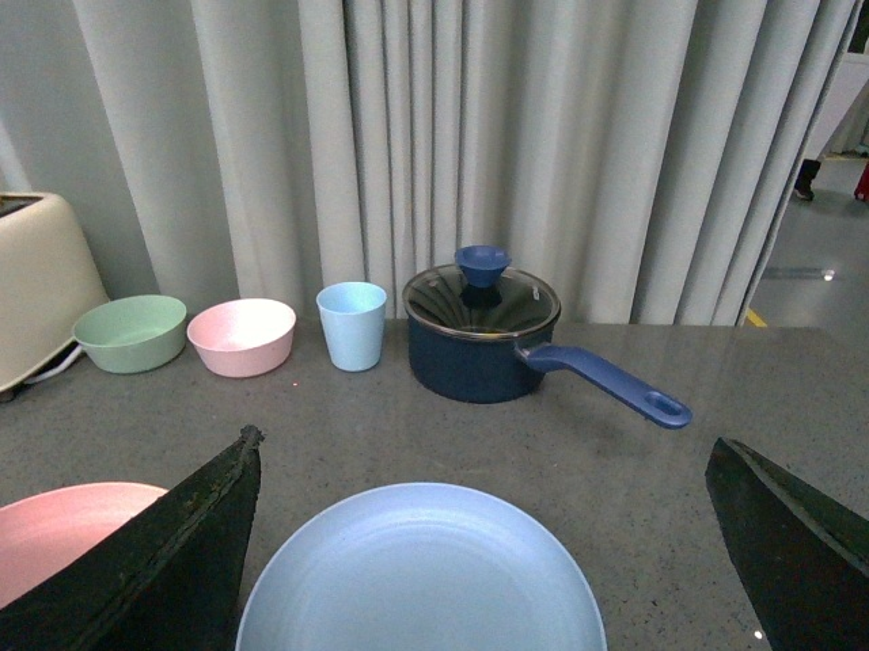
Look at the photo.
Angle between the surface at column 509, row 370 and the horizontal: 82 deg
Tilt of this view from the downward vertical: 62 deg
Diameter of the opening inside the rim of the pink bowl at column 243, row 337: 10.5 cm
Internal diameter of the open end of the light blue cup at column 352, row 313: 7.9 cm
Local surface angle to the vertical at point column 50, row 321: 3 deg
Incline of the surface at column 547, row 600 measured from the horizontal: 22 deg
